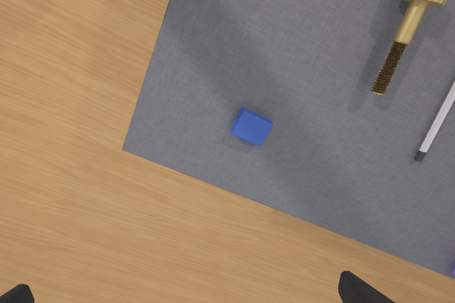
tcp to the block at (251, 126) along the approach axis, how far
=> around 26 centimetres
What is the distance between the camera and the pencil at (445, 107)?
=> around 33 centimetres
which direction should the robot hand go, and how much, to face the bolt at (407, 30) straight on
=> right 20 centimetres, up 8 centimetres
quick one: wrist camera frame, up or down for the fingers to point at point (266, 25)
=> up
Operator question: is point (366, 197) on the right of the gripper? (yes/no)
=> yes
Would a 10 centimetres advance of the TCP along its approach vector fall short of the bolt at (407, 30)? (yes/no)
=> yes
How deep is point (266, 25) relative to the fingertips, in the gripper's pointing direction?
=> around 27 centimetres
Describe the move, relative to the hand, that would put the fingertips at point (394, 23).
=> right 20 centimetres, up 8 centimetres, forward 26 centimetres
